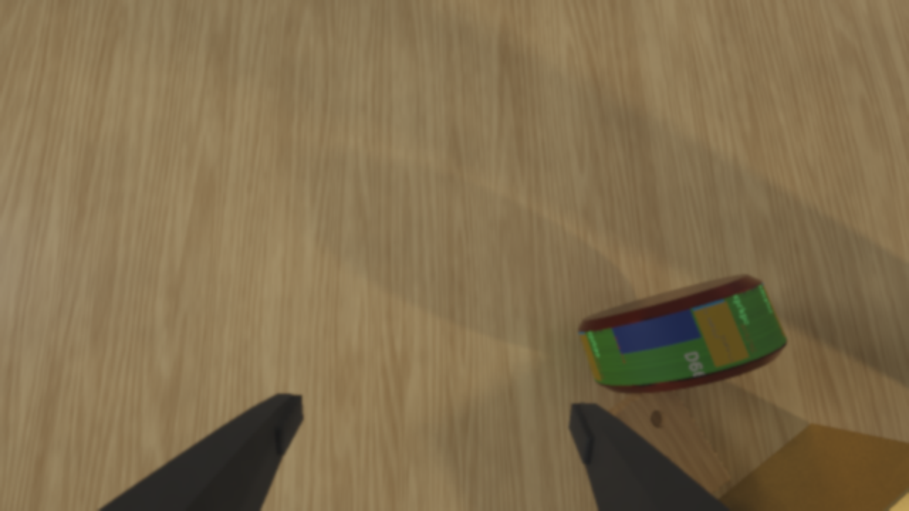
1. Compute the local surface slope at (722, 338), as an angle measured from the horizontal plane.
About 10 degrees.
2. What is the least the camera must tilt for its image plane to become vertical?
About 77 degrees.
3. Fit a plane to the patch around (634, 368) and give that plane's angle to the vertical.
About 32 degrees.
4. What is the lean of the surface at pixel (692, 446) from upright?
About 90 degrees.
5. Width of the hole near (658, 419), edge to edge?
About 1 cm.
